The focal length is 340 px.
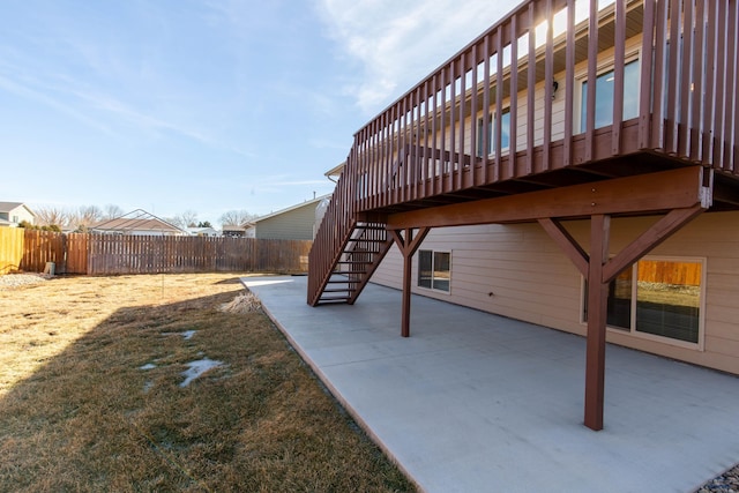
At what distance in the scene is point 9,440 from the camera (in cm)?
241

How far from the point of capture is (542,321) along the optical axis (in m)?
5.94

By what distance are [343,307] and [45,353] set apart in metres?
4.57

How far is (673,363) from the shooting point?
13.6 feet

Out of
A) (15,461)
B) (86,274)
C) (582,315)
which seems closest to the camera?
(15,461)

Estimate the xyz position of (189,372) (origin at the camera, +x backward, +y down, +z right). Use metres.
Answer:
(-3.79, 1.41, -2.01)

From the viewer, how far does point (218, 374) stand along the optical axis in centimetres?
371

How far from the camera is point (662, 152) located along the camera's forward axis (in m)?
2.00

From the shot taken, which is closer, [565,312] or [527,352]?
[527,352]

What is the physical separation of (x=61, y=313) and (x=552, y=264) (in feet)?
29.8

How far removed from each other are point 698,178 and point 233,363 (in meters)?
4.57

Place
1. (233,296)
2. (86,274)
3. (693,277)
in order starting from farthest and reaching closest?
(86,274) > (233,296) > (693,277)

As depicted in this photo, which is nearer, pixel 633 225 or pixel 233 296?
pixel 633 225

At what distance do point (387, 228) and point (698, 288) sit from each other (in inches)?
162

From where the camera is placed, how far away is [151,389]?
130 inches

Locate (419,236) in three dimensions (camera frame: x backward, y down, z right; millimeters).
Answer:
(-4977, -153, 737)

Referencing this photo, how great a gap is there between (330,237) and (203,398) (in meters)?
4.05

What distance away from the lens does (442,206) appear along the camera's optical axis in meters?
4.67

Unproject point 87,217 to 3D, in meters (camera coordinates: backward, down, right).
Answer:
(-43.81, -3.73, -36.47)

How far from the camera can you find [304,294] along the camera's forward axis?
28.7ft

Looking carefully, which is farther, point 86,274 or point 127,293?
point 86,274

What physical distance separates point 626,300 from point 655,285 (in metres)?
0.45

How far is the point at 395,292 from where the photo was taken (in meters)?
9.89
